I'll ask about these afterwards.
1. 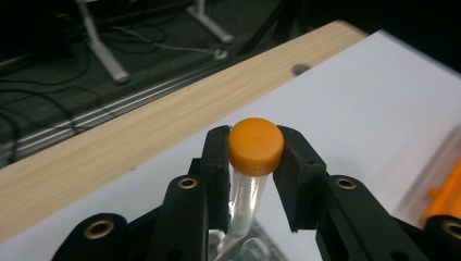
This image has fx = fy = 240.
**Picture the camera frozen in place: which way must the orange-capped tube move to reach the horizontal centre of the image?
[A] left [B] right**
[A]

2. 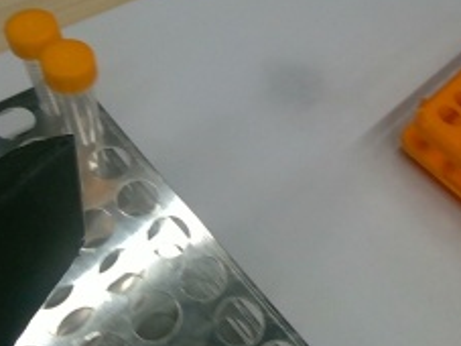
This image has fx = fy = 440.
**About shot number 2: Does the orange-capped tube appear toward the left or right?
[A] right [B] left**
[B]

